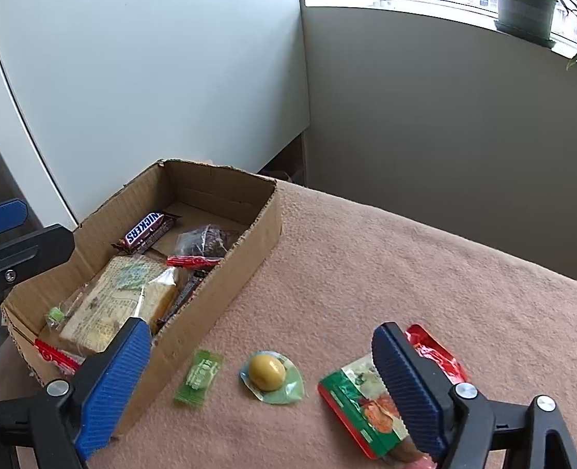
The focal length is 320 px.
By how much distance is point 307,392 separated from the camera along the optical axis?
0.212 metres

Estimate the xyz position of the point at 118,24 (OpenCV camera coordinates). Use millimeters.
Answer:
(-194, -251, 276)

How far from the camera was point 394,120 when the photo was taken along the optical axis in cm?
67.0

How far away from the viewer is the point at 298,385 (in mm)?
213

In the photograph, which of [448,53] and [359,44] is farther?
[359,44]

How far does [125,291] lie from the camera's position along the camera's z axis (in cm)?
22.9

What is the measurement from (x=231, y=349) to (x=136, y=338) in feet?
0.504

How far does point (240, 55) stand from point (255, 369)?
1.625 ft

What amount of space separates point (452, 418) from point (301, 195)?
0.319m

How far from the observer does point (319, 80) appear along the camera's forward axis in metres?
0.697

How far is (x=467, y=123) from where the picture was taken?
57.8 cm

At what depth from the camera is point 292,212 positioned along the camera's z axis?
35.1 cm

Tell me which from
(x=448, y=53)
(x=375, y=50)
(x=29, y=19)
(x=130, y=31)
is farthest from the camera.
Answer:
(x=375, y=50)

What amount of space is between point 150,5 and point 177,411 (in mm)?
446

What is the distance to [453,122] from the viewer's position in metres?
0.596

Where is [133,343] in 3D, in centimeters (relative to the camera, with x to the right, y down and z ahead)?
(-5.1, 3.6, 9.2)

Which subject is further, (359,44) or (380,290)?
(359,44)
